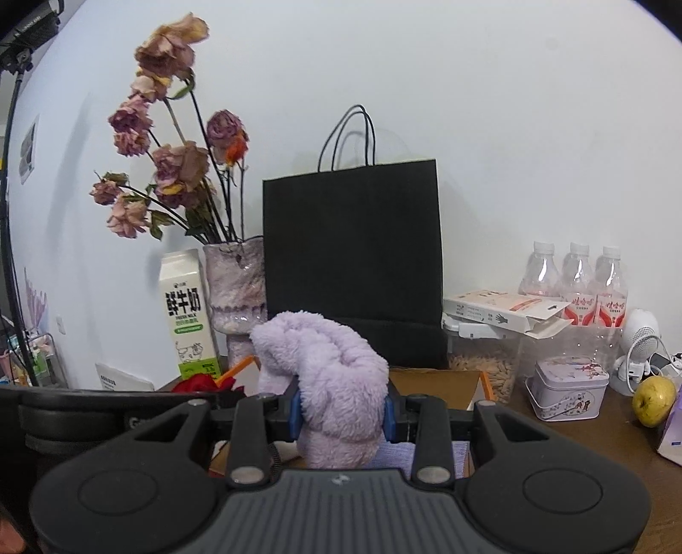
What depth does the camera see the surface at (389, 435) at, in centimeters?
9.9 centimeters
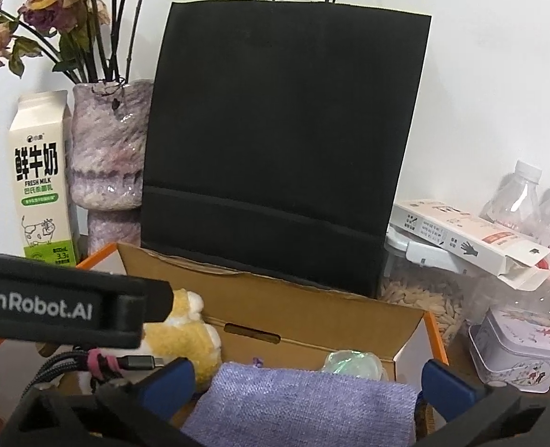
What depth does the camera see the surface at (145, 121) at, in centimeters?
35.5 centimeters
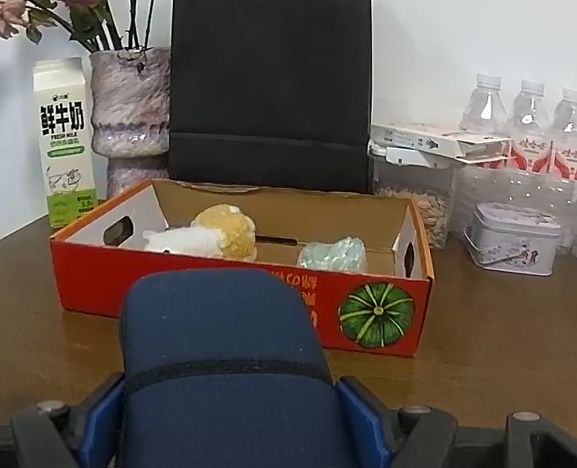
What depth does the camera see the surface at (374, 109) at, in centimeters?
67.5 centimeters
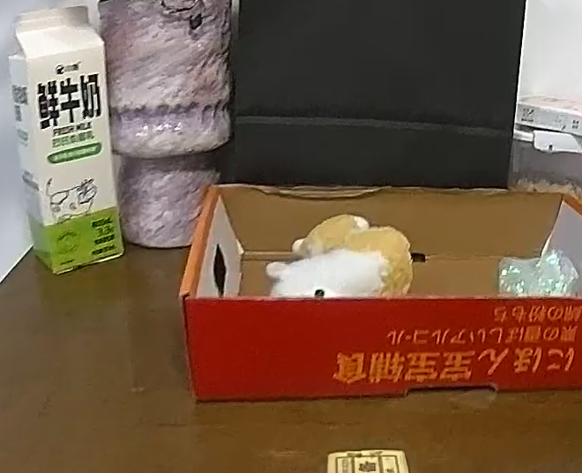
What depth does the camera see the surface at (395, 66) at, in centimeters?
57.0 centimeters
